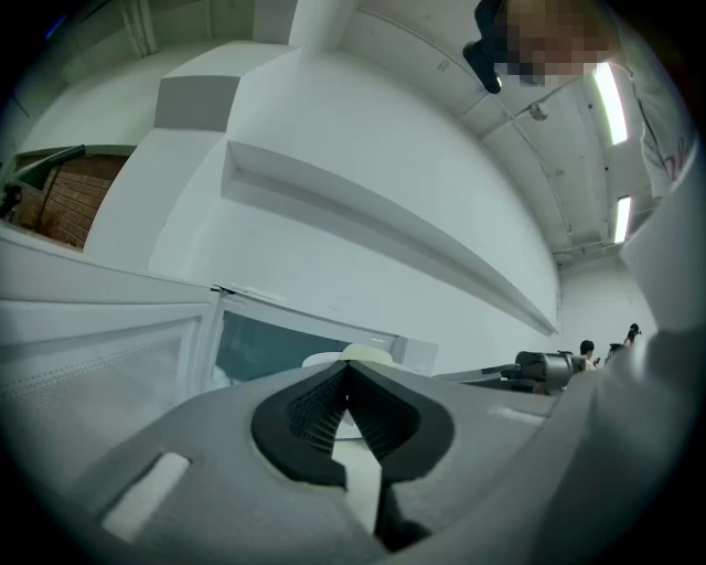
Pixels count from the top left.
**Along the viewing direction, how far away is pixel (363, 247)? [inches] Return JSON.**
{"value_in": 28.3}

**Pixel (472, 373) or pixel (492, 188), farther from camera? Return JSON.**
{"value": "pixel (492, 188)"}

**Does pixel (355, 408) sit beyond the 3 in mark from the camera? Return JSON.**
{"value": true}

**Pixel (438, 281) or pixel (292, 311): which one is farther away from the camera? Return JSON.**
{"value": "pixel (438, 281)"}

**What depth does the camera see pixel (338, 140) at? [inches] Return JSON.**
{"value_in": 22.0}

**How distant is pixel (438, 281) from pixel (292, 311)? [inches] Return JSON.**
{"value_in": 32.8}

